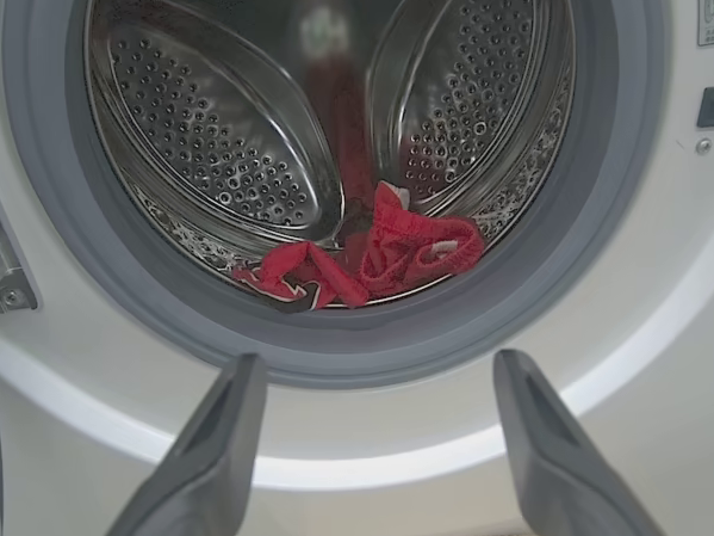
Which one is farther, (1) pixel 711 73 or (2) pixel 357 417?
(2) pixel 357 417

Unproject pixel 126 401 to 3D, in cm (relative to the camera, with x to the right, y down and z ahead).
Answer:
(-13.5, 7.9, 34.8)

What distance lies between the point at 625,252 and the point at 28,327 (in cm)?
33.1

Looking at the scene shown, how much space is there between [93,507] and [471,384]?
248mm

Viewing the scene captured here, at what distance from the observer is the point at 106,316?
12.98 inches

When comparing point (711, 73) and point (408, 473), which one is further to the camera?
point (408, 473)

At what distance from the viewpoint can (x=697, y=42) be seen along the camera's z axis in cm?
26.8

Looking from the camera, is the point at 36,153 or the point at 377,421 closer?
the point at 36,153

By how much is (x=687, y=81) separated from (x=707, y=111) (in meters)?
0.020

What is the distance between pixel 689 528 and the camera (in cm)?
43.0

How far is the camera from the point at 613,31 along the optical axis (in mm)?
265

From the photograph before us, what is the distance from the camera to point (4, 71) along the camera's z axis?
246 millimetres

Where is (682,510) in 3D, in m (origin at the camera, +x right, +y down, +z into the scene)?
(0.235, 0.175, 0.417)

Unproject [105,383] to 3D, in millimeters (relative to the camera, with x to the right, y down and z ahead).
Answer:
(-145, 67, 341)

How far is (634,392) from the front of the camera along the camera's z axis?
1.170 feet

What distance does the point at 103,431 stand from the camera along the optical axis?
34.6 cm

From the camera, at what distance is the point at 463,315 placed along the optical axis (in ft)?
1.148

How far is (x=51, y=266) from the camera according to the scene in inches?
12.14

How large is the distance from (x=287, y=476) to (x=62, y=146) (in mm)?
244

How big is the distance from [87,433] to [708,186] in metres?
0.373

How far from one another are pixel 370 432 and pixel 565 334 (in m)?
0.140
